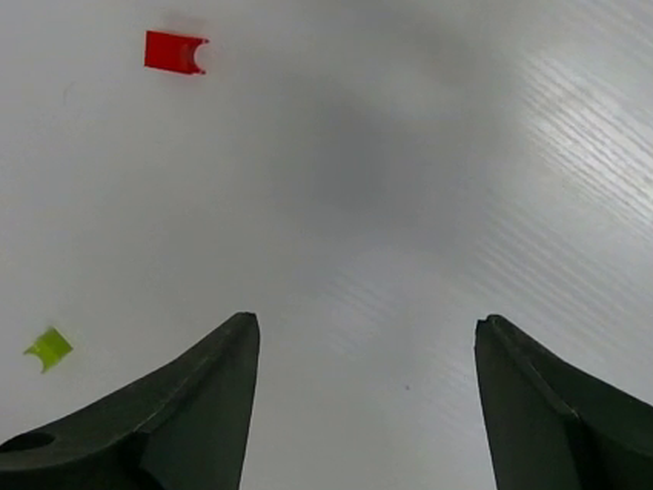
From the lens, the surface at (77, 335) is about 34.3 centimetres away.
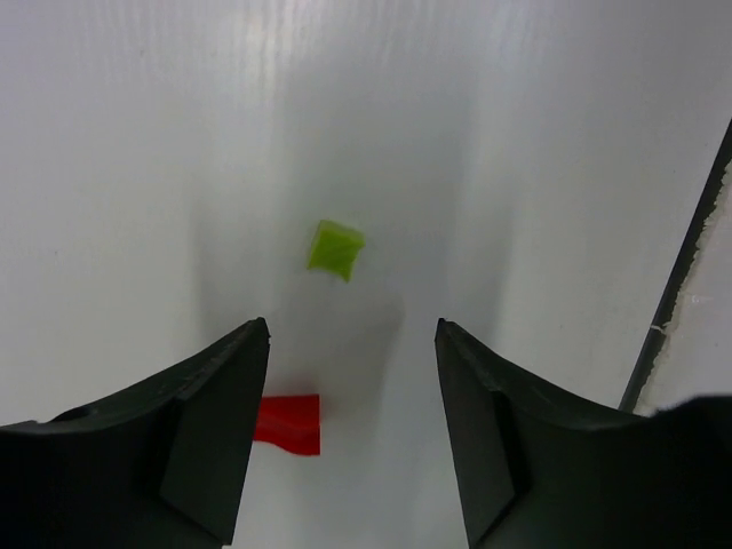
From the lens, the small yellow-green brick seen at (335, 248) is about 15.4 centimetres away.
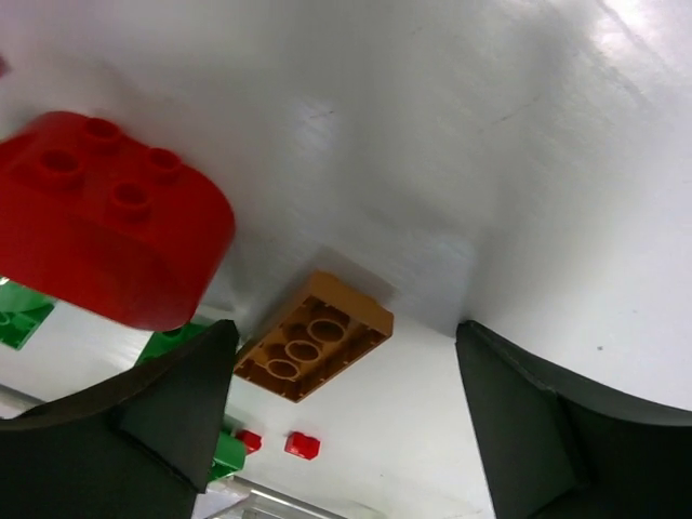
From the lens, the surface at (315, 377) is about 16.1 centimetres away.
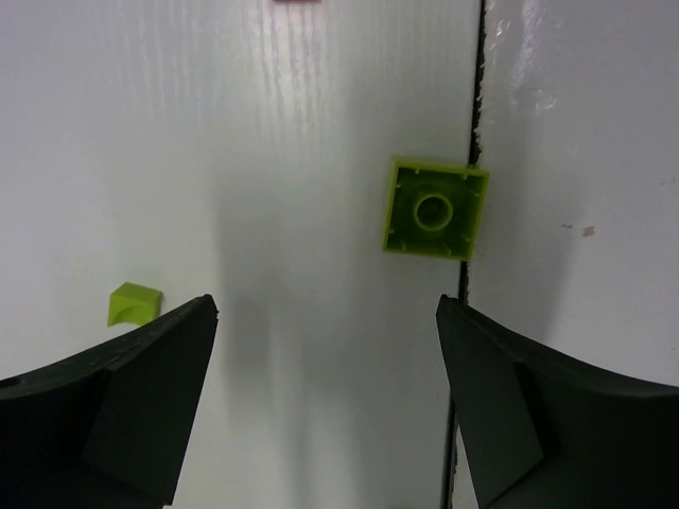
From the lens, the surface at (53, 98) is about 15.2 centimetres away.
